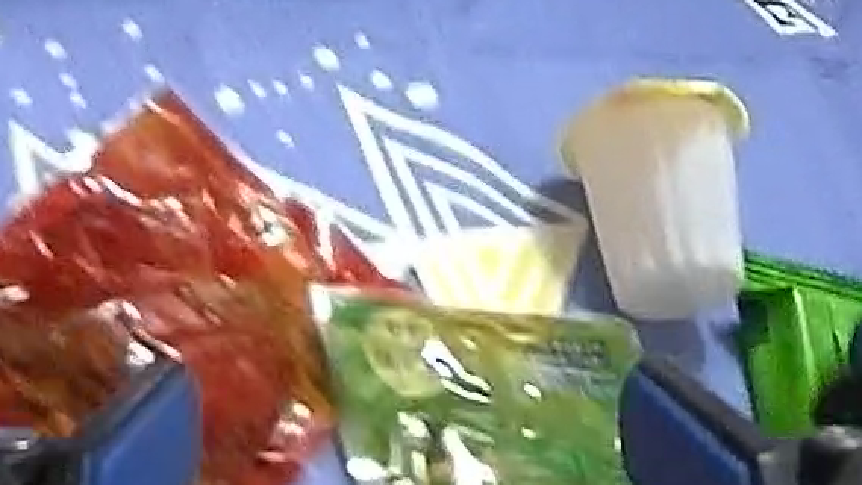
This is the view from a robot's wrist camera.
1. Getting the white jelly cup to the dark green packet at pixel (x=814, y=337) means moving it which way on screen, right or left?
right
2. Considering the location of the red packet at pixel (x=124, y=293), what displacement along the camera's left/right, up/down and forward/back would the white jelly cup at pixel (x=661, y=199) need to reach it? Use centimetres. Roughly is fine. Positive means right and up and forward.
[-10, -1, -6]
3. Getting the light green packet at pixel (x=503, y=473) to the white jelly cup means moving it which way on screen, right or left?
right
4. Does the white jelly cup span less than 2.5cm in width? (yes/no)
No
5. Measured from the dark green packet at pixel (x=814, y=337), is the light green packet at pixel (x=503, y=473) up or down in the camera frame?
down
